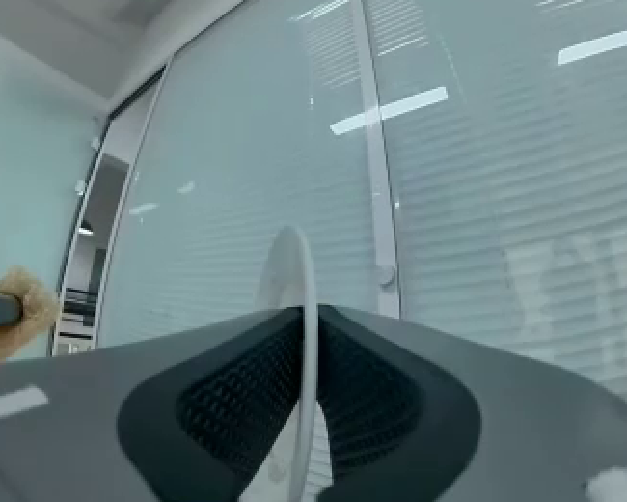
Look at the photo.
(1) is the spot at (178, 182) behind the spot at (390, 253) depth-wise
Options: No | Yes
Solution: Yes
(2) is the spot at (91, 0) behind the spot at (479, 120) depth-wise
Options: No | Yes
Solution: Yes
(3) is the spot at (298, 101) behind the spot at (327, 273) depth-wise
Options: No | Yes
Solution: Yes
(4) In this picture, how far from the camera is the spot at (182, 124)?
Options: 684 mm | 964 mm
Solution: 964 mm
